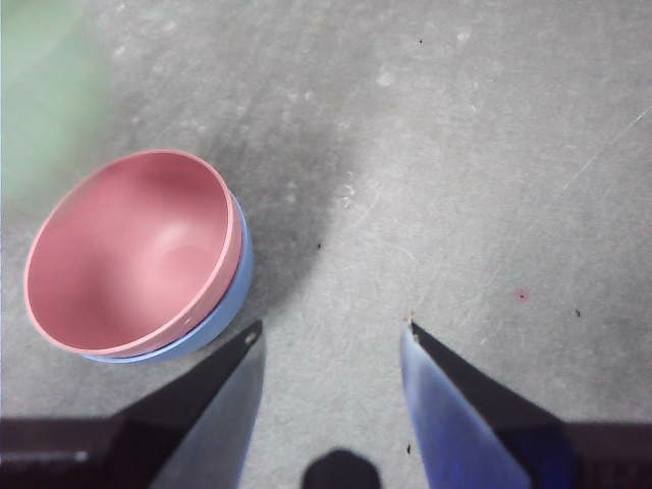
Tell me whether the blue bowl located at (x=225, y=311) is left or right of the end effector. Left
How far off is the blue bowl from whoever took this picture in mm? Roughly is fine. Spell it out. Three hundred two millimetres
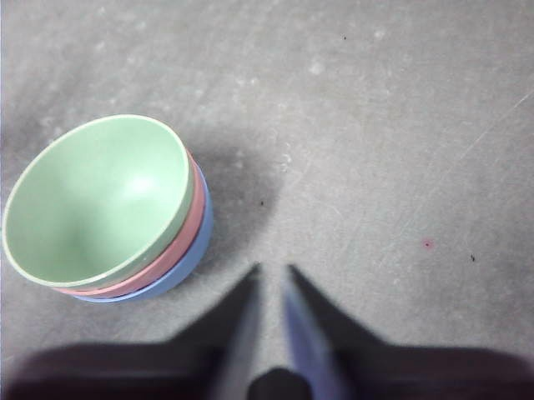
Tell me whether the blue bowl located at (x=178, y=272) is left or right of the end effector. Left
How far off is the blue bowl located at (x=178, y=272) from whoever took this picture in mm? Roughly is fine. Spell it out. Two hundred ninety-five millimetres
